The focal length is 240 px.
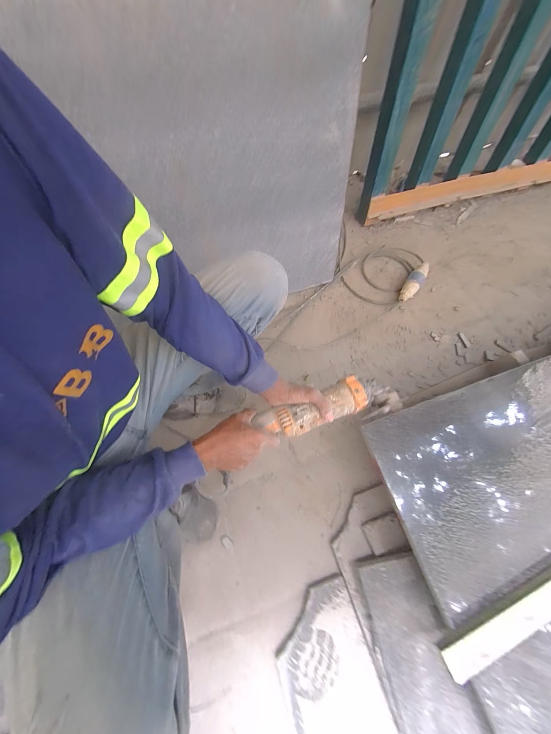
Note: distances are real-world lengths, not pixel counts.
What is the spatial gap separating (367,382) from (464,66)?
3.454ft

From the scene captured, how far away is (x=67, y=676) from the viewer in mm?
228

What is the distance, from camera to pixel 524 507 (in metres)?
0.47

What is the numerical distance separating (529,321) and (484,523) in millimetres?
760

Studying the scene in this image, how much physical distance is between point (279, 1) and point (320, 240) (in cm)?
41.1

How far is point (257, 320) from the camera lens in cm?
42.2

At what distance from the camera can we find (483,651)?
37.8cm

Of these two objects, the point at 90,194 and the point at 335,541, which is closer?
the point at 90,194

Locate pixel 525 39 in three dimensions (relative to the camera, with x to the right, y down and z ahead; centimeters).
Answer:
(78.8, -103.2, 76.5)

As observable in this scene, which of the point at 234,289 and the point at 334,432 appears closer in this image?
the point at 234,289

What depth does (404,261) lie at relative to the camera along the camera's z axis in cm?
91.6

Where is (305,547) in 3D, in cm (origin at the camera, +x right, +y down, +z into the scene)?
(7.0, 42.7, 57.4)

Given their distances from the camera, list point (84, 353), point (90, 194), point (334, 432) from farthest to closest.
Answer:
point (334, 432) → point (84, 353) → point (90, 194)

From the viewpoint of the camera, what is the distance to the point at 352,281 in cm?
88.3

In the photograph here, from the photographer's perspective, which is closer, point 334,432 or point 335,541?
point 335,541

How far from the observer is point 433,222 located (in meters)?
1.03

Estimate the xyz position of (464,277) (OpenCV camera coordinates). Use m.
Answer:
(0.714, -0.340, 0.921)

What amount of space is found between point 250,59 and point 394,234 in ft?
2.54

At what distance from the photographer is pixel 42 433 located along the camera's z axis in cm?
18.4

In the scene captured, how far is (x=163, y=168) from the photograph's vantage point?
49.8cm

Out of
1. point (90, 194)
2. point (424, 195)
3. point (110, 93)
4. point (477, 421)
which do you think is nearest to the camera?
point (90, 194)

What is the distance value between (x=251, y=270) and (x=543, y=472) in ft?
2.32

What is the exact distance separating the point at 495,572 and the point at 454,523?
0.09 meters
